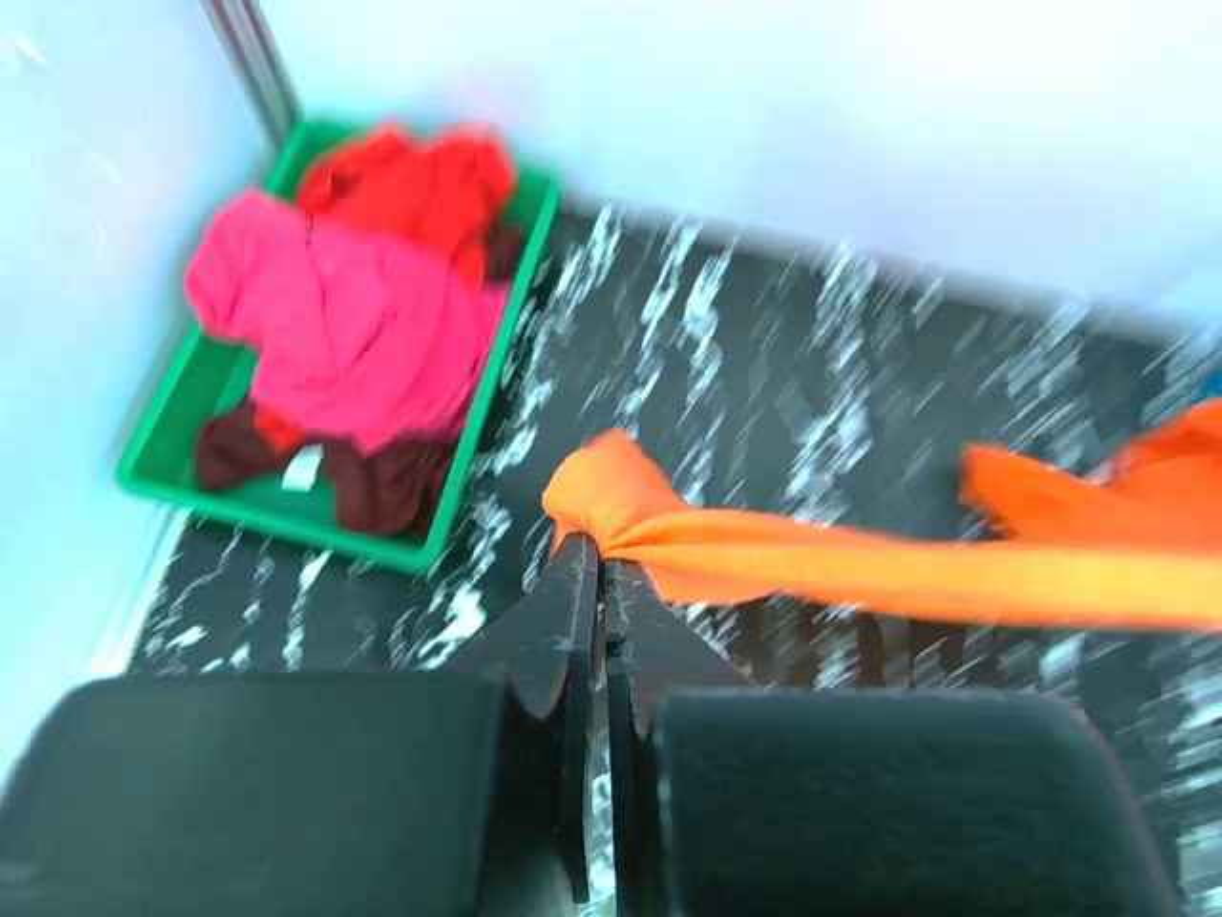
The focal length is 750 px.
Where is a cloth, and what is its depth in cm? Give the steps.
Location: (371, 339)
Endpoints: (187, 278), (477, 379)
Apparent size = √((477 − 187)² + (379 − 278)²) = 307 px
Actual size ≈ 23.4 cm
Depth = focal length × actual size / apparent size = 750 × 23.4 / 307 = 57.2 cm
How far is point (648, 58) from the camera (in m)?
0.559
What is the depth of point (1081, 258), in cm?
66.4
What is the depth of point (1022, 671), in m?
0.595
